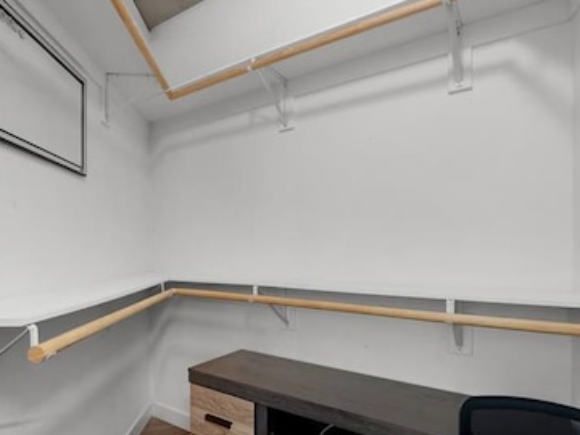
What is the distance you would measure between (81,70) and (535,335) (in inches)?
94.0

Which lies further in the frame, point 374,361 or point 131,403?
point 131,403

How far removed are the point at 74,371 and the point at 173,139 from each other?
1603 mm

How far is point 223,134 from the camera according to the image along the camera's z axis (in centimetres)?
230

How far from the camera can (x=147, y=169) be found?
2.56m

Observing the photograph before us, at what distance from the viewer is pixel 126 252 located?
2141 millimetres

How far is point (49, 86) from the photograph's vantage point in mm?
1515

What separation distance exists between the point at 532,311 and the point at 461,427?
2.06 feet

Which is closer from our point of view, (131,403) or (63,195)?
(63,195)

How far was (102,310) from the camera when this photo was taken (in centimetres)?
178

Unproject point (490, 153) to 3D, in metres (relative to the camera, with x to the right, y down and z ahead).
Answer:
(0.86, -0.26, 1.53)

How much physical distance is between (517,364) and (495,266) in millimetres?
412

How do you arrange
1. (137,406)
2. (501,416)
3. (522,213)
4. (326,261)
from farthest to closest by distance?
(137,406) → (326,261) → (522,213) → (501,416)

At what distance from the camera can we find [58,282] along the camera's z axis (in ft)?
4.78

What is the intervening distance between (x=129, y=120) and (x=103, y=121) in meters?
0.34

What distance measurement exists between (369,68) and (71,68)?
56.4 inches

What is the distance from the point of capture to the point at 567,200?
137 cm

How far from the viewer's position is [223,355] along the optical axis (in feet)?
6.90

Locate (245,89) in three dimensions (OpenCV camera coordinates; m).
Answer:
(-0.27, -0.75, 2.19)

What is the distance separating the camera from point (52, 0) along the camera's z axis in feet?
5.00

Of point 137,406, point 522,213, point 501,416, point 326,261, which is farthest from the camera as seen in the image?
point 137,406

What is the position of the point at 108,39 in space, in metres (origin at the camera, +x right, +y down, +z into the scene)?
(-0.88, -0.85, 1.78)
